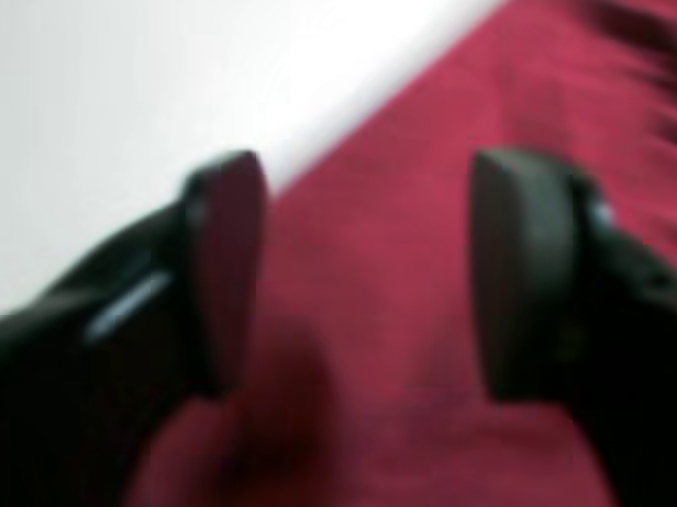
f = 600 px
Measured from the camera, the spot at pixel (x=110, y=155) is 0.155 metres away.
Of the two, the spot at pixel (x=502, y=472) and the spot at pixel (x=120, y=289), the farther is the spot at pixel (x=502, y=472).
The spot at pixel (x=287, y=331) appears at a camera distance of 0.158 metres.
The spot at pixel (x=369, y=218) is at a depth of 0.170 metres.
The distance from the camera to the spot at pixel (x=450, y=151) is 0.181 metres.
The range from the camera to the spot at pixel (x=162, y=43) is 0.164 metres.
